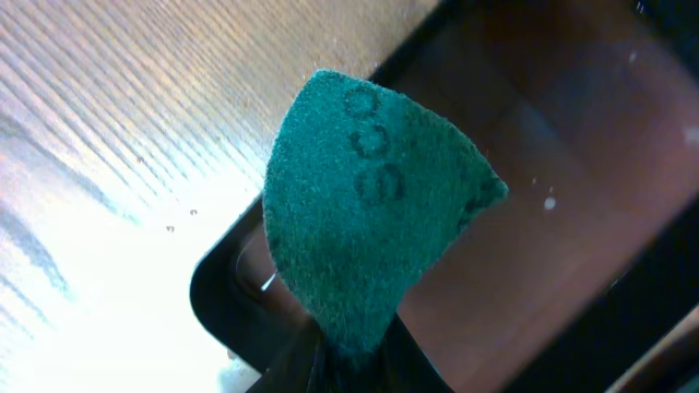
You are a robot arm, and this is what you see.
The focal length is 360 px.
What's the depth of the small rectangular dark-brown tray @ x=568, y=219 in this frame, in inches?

~7.9 in

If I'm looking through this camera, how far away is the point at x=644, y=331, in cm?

~17.6 cm

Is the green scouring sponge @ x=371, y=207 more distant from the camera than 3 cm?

yes

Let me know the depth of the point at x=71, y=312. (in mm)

~192 mm

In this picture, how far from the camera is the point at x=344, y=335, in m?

~0.074 m

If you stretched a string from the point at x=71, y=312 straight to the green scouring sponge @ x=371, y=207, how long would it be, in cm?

~20.5 cm

